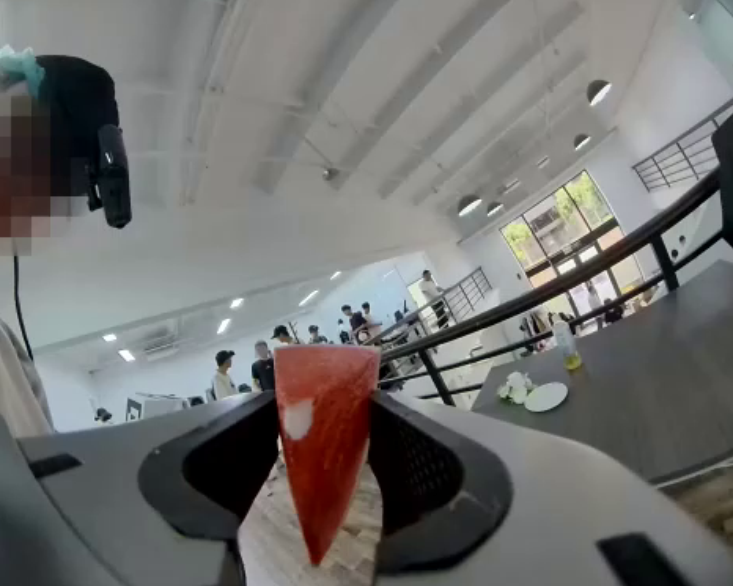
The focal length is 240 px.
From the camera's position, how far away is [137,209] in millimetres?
1761

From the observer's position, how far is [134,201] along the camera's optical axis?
1.704m

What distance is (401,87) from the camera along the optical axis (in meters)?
2.714

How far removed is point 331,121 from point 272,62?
1.242 meters

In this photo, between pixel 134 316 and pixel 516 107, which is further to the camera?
pixel 516 107

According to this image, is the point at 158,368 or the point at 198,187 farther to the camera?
the point at 158,368

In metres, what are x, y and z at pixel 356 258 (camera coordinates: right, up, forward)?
(-0.165, 0.582, 3.962)

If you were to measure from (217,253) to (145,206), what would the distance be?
102.3 cm

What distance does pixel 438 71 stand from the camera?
8.063 feet

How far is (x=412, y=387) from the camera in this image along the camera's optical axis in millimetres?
3648

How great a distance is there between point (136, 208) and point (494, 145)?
6805 mm

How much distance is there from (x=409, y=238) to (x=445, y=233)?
2.306 meters

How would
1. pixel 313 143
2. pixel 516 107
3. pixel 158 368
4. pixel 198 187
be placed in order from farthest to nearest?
pixel 158 368
pixel 516 107
pixel 313 143
pixel 198 187

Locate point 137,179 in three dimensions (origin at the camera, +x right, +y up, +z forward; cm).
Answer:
(-223.5, 112.9, 154.4)

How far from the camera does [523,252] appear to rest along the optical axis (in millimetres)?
6878

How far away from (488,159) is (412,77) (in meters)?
3.577

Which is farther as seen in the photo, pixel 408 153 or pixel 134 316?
pixel 408 153

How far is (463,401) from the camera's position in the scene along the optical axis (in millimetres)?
4166

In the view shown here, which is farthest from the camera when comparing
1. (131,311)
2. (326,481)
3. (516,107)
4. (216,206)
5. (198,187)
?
(516,107)

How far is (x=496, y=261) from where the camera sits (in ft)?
23.653

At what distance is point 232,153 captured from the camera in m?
2.172

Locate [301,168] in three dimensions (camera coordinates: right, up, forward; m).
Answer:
(-0.922, 1.843, 3.144)

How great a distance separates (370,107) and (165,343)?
7113 millimetres
